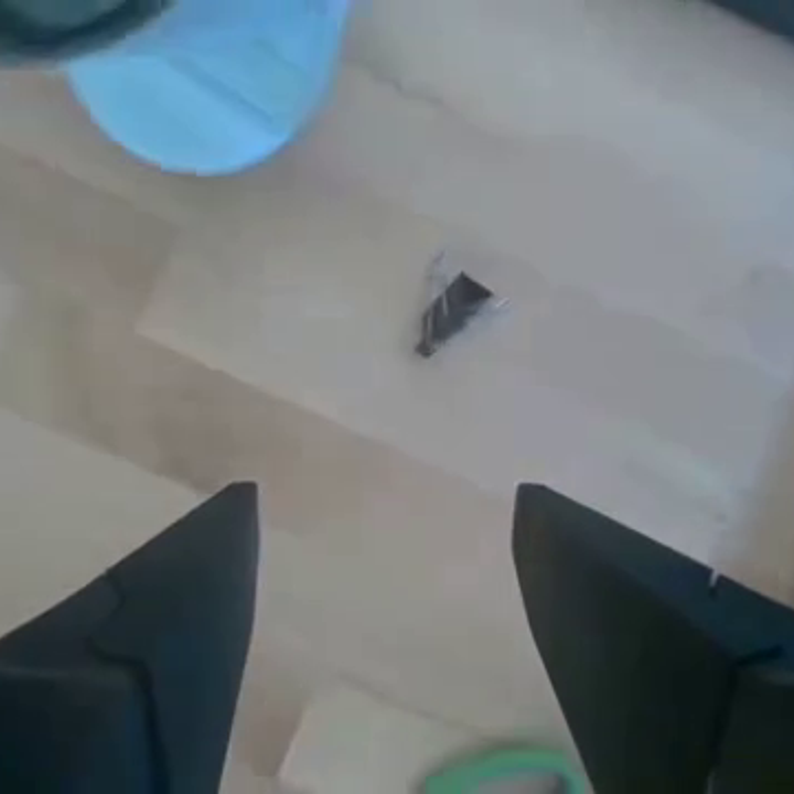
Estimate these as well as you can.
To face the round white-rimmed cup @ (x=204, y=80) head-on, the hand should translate 3 in to the left and 3 in up.
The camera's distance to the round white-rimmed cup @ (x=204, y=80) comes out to 11 in.
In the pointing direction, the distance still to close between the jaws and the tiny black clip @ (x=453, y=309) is 8 in.
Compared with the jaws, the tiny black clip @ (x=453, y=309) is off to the right.
